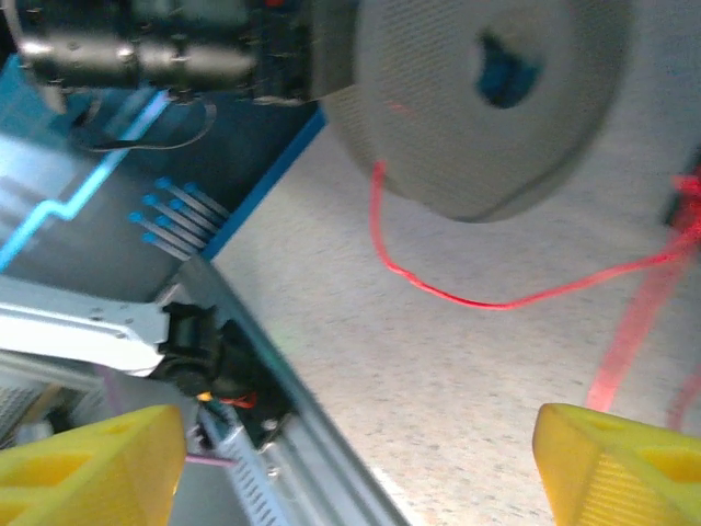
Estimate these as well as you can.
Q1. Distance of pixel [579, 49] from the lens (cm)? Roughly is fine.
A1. About 25 cm

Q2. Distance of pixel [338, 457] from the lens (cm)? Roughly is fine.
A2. About 45 cm

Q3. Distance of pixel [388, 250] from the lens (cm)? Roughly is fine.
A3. About 54 cm

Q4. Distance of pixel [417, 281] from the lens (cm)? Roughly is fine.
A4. About 49 cm

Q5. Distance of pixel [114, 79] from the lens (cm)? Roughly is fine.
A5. About 22 cm

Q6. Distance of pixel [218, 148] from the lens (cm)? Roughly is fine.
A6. About 73 cm

